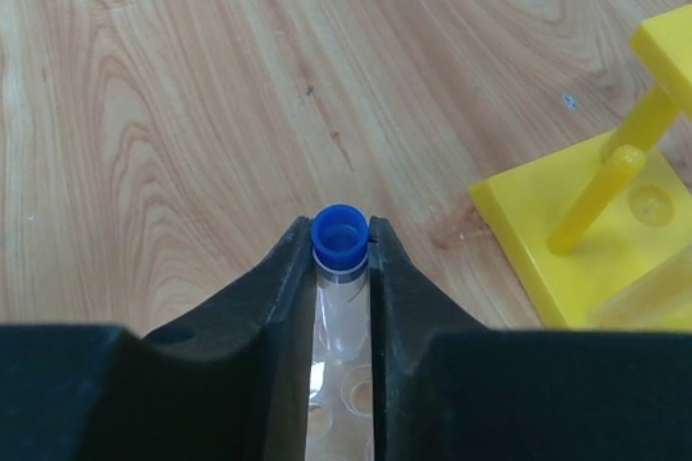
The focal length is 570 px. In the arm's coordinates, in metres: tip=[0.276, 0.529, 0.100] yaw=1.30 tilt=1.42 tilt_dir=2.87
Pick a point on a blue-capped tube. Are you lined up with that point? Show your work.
Blue-capped tube: at (338, 231)
Spot straight below the gripper: (347, 315)
Offset right in the image ≈ -0.001 m
Offset up in the image ≈ -0.009 m, after correcting for the viewing angle (in raw pixels, the point is above the landing spot)
Image right, in the arm's axes = (cos(yaw), sin(yaw)) = (cos(1.30), sin(1.30)) = (0.267, 0.964)
Image up, in the arm's axes = (-sin(yaw), cos(yaw)) = (-0.964, 0.267)
Move = offset right * image right + offset up * image up = -0.001 * (0.267, 0.964) + (-0.009) * (-0.964, 0.267) = (0.008, -0.003) m
New position = tip + move = (0.276, 0.529) + (0.008, -0.003) = (0.284, 0.526) m
Distance to move = sqrt(0.008^2 + (-0.003)^2) = 0.009 m
Lined up (within 0.02 m)? 0.009 < 0.02, so yes
